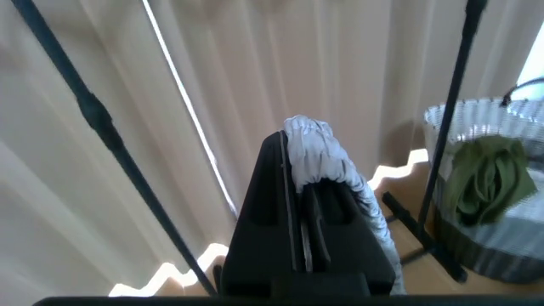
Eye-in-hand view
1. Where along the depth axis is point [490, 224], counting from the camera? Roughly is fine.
70 cm.
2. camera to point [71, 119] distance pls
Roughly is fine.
61 cm or so.
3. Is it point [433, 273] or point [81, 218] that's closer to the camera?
Should be point [81, 218].
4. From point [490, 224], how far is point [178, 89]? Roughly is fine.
85 cm
